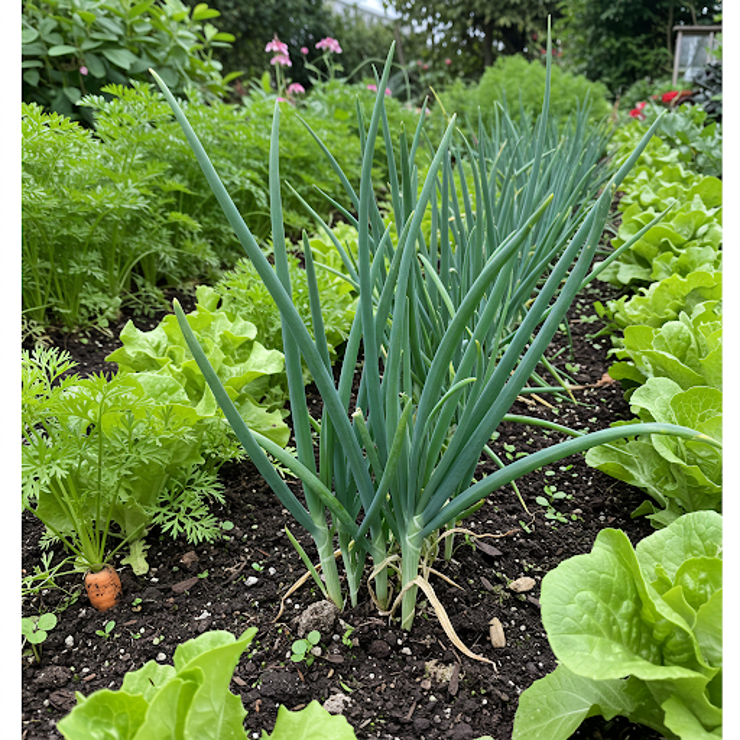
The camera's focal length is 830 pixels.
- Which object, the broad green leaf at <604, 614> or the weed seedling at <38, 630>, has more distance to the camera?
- It would be the weed seedling.
